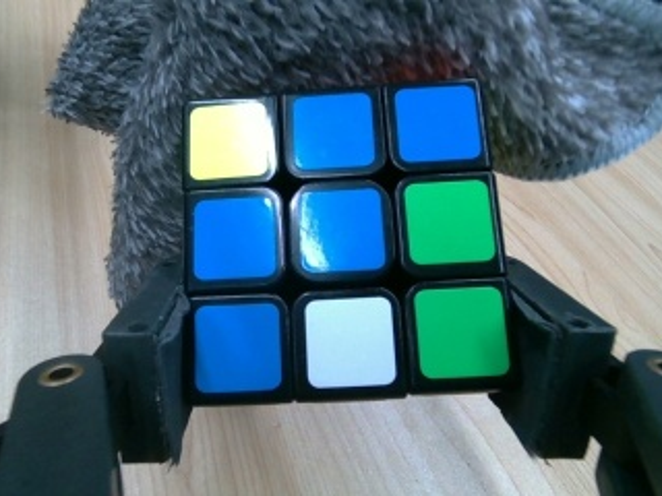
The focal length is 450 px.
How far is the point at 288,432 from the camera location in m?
0.178

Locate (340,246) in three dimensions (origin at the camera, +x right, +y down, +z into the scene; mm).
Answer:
(1, 0, 81)

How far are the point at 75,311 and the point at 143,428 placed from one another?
0.504 ft

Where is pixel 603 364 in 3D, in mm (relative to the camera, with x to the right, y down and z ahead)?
(40, 17, 70)

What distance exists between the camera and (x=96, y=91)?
11.9 cm

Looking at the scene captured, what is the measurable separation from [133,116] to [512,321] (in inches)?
4.02

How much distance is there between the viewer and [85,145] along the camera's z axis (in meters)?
0.262

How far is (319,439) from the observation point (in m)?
0.179

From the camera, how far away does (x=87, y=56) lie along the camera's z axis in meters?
0.117

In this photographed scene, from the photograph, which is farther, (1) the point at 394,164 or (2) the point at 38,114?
(2) the point at 38,114

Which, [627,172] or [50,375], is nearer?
[50,375]

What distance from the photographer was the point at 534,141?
113 mm

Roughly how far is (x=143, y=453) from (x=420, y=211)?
6.1 centimetres

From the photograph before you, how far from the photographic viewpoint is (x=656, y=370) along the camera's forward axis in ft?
0.211

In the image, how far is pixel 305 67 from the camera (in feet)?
0.352

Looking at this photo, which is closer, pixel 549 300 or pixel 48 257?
pixel 549 300

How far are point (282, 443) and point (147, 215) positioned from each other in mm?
110
